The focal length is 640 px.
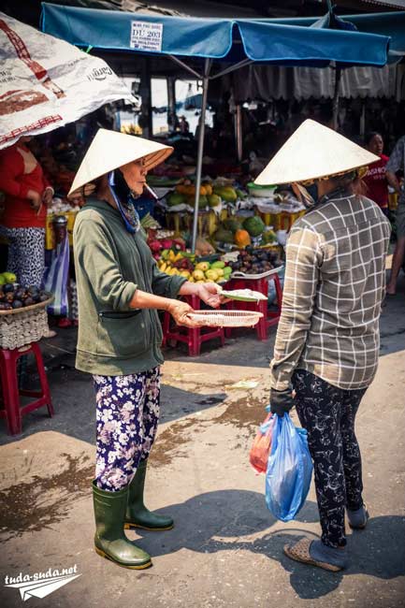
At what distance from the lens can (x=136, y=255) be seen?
310 cm

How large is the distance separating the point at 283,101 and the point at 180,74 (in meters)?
2.32

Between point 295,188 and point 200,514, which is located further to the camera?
point 200,514

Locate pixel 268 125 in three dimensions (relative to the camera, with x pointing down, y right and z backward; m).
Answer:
(-3.70, 1.38, -13.37)

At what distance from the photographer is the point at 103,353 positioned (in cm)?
298

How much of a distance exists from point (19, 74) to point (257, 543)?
400 cm

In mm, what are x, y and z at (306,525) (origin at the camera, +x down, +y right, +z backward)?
(1192, 559, -3467)

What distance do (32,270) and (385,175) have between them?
185 inches

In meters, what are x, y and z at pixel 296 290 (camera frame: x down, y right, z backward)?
(-0.06, 0.41, -2.77)

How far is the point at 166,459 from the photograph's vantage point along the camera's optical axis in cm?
423

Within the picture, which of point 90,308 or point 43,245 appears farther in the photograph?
point 43,245

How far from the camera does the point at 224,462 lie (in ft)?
13.7

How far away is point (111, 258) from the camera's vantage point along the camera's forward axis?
288 cm

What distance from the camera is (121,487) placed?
10.0 ft

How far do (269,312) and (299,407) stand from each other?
420 centimetres

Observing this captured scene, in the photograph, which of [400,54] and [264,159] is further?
[264,159]

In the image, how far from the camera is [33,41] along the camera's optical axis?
17.7 ft

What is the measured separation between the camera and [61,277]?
6.91 meters

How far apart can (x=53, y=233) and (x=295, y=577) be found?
15.7 ft

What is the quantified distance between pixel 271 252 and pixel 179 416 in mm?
2843

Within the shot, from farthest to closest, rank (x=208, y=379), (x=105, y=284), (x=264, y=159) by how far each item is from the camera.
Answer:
(x=264, y=159) → (x=208, y=379) → (x=105, y=284)

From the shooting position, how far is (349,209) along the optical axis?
9.11 feet

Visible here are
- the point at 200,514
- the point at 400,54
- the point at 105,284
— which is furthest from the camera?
the point at 400,54
